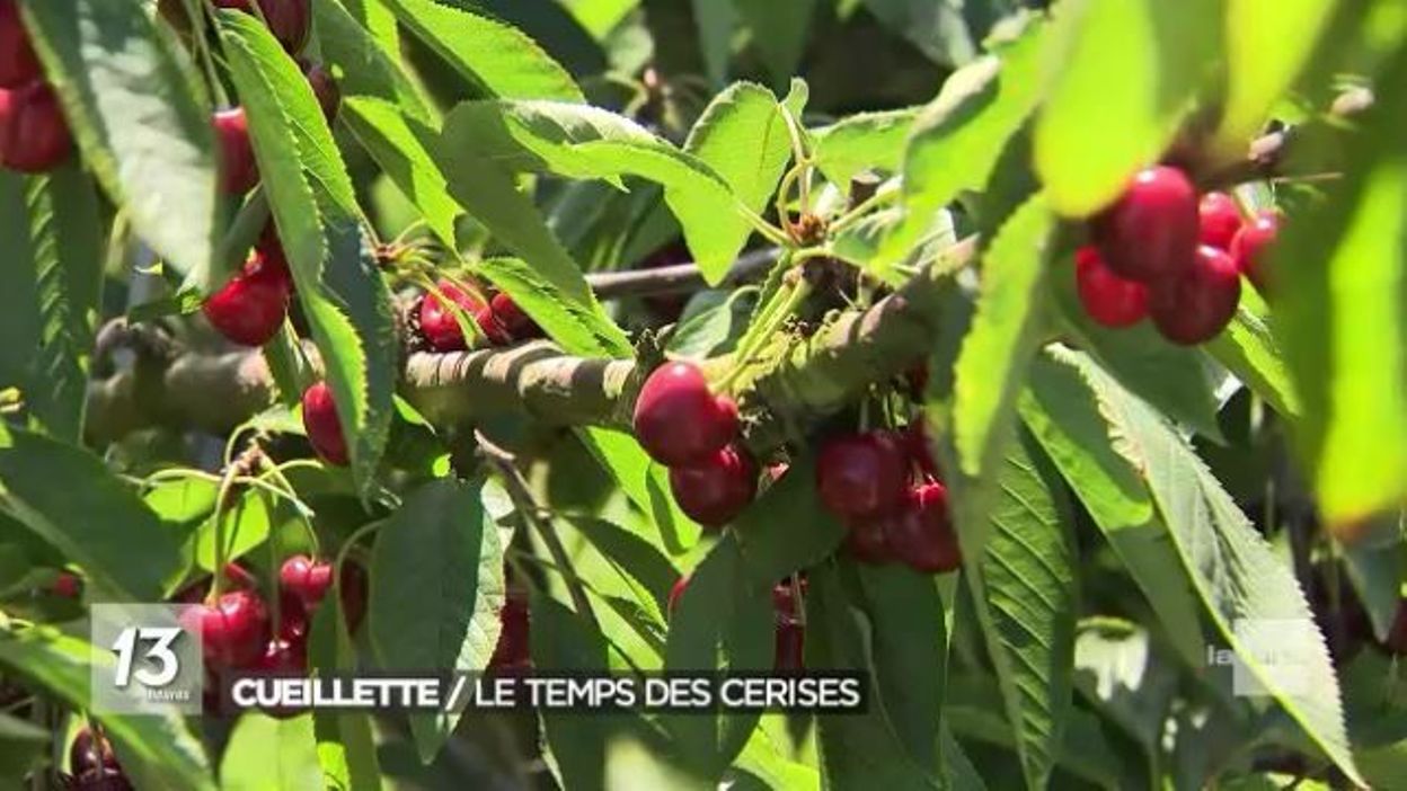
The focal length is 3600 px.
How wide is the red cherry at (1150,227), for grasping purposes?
0.8 inches.
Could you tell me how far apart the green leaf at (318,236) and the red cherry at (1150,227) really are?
7.0 inches.
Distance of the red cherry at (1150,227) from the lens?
25.1 inches.
